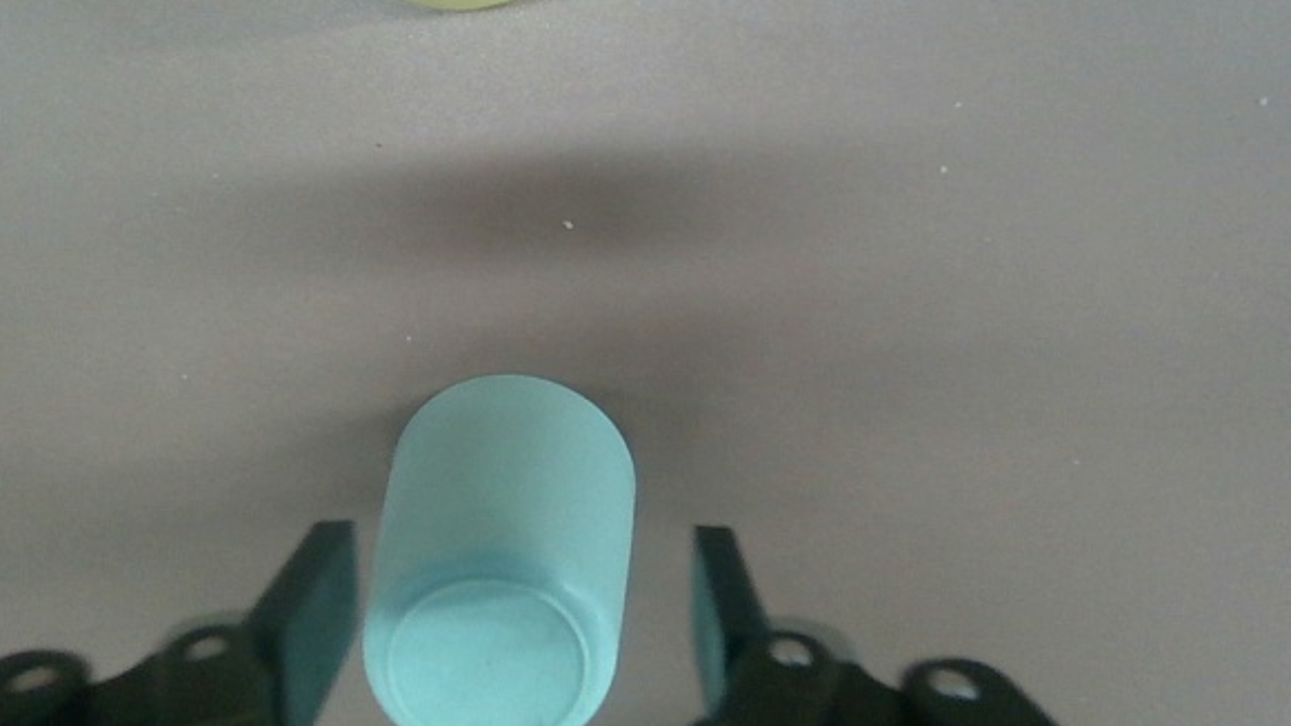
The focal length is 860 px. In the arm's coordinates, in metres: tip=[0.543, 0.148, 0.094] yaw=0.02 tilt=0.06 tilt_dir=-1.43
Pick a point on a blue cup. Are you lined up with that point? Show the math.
Blue cup: pixel (507, 511)
Where the gripper would land: (534, 506)
Gap right in the image ≈ -0.005 m
Gap up in the image ≈ 0.000 m
Image right, in the arm's axes = (cos(yaw), sin(yaw)) = (cos(0.02), sin(0.02)) = (1.000, 0.020)
Image up, in the arm's axes = (-sin(yaw), cos(yaw)) = (-0.020, 1.000)
Move = gap right · image right + gap up · image up = -0.005 · (1.000, 0.020) + 0.000 · (-0.020, 1.000) = (-0.005, 0.000) m
Target = tip + move = (0.543, 0.148) + (-0.005, 0.000) = (0.538, 0.148) m
Length of the move = √((-0.005)² + 0.000²) = 0.005 m
Lined up (within 0.02 m)? 0.005 < 0.02, so yes
